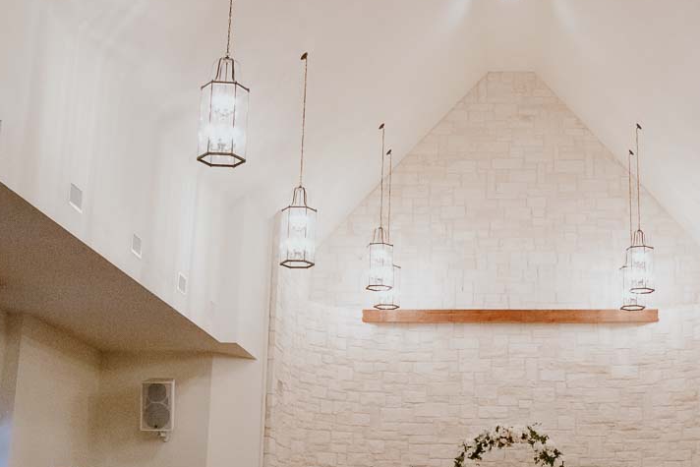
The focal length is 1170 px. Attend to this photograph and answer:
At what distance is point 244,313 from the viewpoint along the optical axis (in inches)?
553

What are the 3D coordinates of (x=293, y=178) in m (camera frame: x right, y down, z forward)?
(-0.66, -0.67, 14.35)

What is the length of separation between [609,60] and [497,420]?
17.0 ft

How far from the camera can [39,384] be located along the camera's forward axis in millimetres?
12944

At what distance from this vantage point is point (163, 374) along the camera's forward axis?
1455 cm

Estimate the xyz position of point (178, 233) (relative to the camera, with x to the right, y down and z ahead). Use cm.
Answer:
(-167, 0, 1188)

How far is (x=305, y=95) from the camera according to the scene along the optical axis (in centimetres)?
1243

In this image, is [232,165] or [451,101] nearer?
[232,165]

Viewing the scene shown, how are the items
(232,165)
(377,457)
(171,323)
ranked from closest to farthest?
(232,165) < (171,323) < (377,457)

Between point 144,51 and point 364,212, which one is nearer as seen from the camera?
point 144,51

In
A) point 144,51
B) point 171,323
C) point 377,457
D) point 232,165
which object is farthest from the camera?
point 377,457

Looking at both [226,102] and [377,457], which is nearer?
[226,102]

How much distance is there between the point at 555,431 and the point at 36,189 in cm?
926

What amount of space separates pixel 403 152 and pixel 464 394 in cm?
354

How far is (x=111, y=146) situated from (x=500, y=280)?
7727 millimetres

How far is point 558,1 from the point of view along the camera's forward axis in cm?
1344

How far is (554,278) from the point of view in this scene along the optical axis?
1612 centimetres

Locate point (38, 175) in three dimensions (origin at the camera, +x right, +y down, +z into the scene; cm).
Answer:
(-207, -39, 822)

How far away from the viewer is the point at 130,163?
10.2 m

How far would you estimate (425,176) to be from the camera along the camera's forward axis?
1670 centimetres

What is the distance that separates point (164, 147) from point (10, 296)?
201 centimetres

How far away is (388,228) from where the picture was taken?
54.6 ft

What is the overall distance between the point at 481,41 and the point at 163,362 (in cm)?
577
